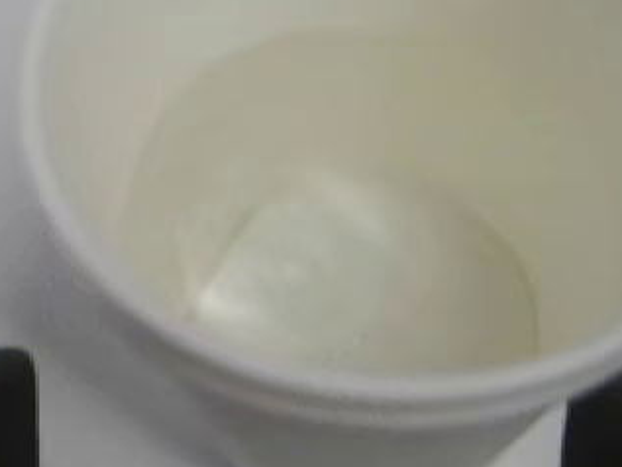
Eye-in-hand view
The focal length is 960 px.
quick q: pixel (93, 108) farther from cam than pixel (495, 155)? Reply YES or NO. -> NO
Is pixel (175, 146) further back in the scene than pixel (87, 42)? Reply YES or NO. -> YES
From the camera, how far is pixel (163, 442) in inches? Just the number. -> 6.4
